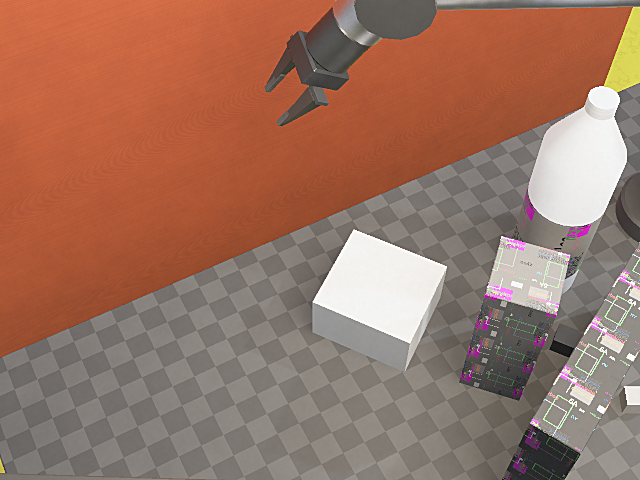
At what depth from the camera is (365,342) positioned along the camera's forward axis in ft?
3.501

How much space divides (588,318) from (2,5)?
79.1cm

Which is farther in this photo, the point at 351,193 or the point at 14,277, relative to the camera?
the point at 351,193

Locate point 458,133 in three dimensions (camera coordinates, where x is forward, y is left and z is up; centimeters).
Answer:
(180.0, -26.9, 20.7)

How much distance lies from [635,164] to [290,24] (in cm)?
52.3

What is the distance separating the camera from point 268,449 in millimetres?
1027

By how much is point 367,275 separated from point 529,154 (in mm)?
342

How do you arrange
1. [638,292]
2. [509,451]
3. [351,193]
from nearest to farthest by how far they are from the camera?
[638,292], [509,451], [351,193]

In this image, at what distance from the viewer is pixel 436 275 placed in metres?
1.069

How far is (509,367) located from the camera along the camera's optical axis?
3.304 ft

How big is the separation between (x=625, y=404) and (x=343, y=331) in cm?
32.7

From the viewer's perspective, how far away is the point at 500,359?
1.000 meters

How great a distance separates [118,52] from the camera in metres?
1.228

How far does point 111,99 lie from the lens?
4.221 feet

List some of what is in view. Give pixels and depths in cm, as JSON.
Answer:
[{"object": "box", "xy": [378, 299], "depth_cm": 105.1}]

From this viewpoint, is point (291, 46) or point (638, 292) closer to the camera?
point (638, 292)

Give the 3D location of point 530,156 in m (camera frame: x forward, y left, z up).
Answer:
(1.264, -0.287, 0.114)

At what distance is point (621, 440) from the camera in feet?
3.398
